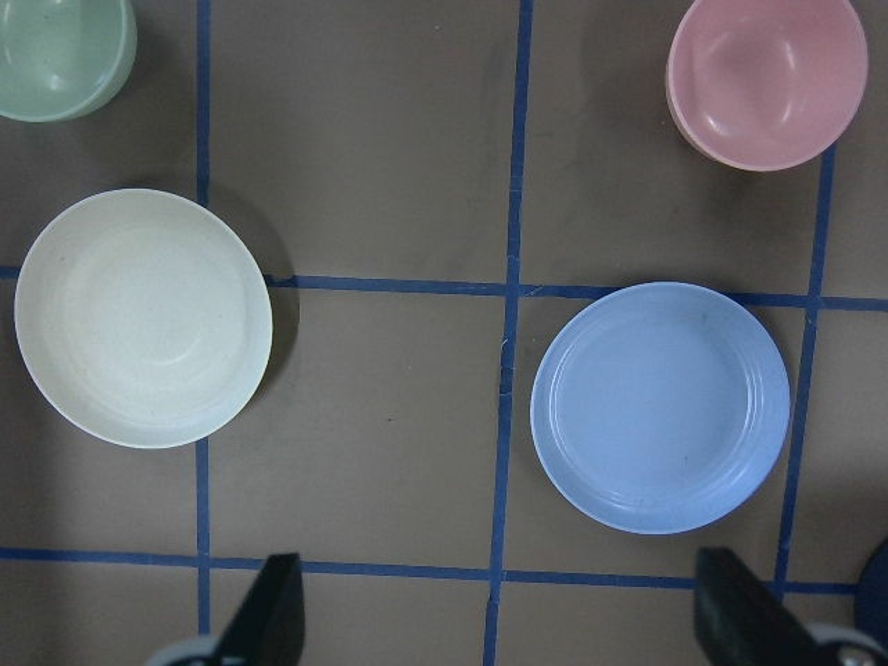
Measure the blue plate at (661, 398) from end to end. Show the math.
True size ≈ 19.9 cm
Edge pixels: (532, 408), (788, 408)
Size in the image = 788 - 532 = 256 px
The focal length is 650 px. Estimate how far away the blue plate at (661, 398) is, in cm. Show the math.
Depth = focal length * true size / size in the image = 650 * 19.9 / 256 = 50.5 cm
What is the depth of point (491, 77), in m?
0.494
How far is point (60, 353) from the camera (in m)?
0.512
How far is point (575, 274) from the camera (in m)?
0.513
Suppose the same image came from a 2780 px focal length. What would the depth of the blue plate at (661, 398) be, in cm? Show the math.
Depth = focal length * true size / size in the image = 2780 * 19.9 / 256 = 216.1 cm
